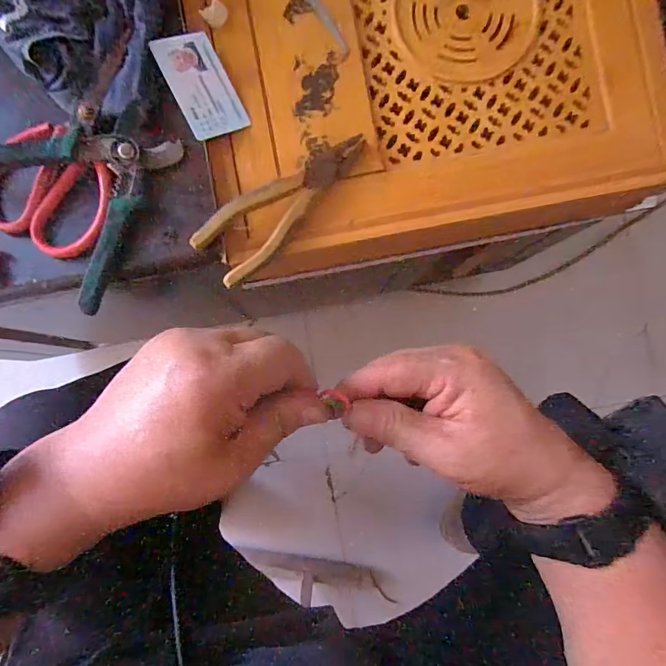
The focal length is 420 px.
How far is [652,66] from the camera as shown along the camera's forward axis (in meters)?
0.423

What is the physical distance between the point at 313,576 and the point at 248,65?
738mm

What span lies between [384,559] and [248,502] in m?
0.259

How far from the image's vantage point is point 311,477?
73.9 cm

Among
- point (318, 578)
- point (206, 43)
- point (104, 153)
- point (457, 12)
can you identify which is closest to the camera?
point (104, 153)

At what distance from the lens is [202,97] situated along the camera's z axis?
1.239 ft

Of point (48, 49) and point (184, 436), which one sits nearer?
point (184, 436)

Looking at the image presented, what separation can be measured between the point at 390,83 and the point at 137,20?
0.220 meters

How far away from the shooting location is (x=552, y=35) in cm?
42.7

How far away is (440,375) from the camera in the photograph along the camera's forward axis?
234mm

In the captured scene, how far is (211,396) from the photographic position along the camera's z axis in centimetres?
17.7

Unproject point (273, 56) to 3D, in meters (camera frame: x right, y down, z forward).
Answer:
(-0.055, -0.244, 0.403)

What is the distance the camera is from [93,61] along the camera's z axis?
358 millimetres

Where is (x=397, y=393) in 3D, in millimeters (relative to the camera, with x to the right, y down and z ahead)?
(36, 36, 239)

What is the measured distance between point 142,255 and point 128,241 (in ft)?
0.050

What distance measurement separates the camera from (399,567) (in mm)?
706

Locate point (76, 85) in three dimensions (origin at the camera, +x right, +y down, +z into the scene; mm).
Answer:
(-212, -201, 354)

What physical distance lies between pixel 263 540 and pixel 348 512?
0.527 ft

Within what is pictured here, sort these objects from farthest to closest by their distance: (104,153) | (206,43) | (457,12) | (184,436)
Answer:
(457,12)
(206,43)
(104,153)
(184,436)

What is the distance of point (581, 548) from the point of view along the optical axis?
224 millimetres

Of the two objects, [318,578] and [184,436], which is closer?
[184,436]

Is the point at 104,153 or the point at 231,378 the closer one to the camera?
the point at 231,378
